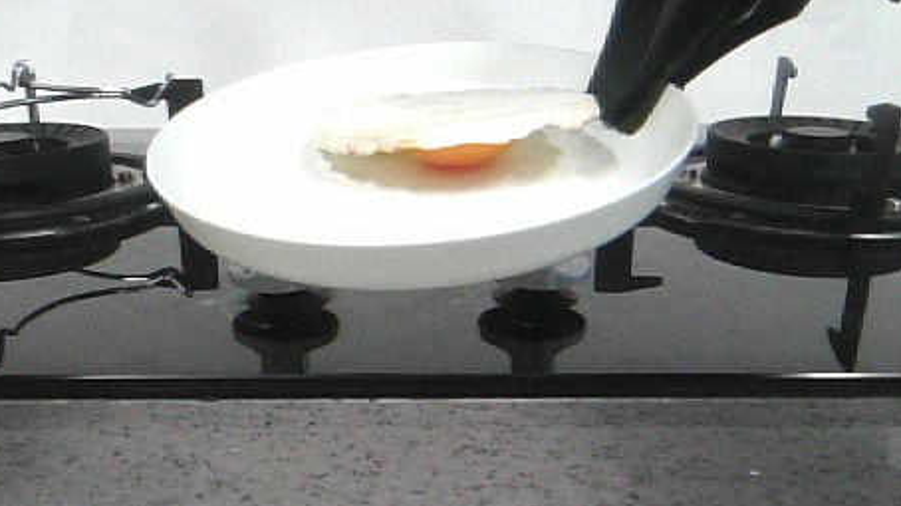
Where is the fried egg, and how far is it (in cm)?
(449, 129), 30.3 cm
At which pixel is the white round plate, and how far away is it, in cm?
(237, 151), 37.8 cm
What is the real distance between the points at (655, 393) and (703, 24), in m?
0.13
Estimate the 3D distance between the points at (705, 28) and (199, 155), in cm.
18.5
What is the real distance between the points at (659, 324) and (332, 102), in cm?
20.0
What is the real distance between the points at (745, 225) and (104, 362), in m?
0.58
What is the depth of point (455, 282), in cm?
26.7
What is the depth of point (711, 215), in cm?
46.8
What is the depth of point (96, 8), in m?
0.76
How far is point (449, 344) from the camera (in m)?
0.86
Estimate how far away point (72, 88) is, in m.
0.78
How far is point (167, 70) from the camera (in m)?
0.77
